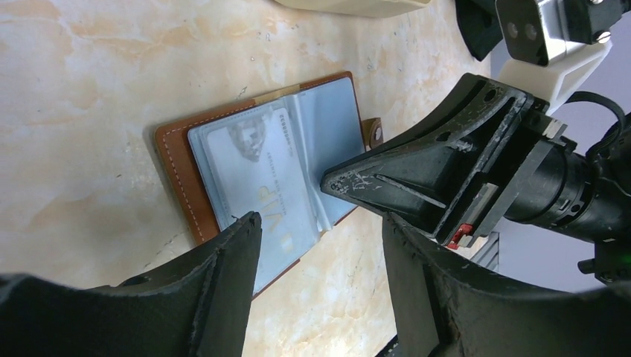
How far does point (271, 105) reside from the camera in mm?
178

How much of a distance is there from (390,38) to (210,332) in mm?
295

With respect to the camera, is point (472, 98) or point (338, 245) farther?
point (338, 245)

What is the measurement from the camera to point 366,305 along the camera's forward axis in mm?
285

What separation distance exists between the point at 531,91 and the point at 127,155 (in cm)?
21.5

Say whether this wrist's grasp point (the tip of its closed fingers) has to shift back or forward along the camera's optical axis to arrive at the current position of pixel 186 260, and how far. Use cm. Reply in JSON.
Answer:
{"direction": "back", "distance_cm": 6.0}

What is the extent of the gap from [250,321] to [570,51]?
0.766 ft

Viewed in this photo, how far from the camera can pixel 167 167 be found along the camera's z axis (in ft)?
0.468

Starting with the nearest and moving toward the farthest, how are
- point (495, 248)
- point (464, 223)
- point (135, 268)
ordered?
point (135, 268)
point (464, 223)
point (495, 248)

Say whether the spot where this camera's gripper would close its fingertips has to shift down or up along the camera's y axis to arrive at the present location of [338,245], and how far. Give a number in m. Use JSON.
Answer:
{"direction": "down", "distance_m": 0.032}

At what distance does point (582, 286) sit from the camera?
63.4cm

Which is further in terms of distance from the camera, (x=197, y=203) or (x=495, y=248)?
(x=495, y=248)

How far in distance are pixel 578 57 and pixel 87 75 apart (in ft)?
0.768

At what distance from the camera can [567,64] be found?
0.173 meters

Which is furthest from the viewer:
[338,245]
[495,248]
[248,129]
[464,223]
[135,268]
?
[495,248]

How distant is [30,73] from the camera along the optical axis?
0.356 ft

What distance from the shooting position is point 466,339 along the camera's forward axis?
2.51 inches

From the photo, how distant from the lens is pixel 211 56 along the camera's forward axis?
16.1cm

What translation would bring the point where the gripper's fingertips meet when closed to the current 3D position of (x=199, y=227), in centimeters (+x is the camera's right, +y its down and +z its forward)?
(-5.8, 0.4, 0.4)

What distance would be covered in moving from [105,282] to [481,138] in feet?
0.653

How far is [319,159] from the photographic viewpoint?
0.696ft

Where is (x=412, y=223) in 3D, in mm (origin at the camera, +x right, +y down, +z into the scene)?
(60, 30, 211)

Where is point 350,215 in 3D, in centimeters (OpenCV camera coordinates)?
(2.4, 3.0, 26.1)

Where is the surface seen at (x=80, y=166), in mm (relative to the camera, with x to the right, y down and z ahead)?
(-91, -5, 120)

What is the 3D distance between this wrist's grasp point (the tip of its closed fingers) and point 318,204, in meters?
0.065

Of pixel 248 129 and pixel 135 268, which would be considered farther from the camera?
pixel 248 129

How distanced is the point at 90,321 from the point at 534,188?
0.726ft
